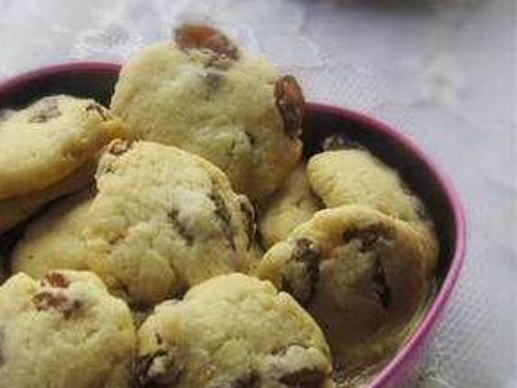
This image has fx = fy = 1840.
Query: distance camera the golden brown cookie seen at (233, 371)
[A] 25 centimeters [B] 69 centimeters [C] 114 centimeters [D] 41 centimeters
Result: [D]
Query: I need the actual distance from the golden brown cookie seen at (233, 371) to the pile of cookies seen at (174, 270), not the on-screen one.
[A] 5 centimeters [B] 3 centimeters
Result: [B]
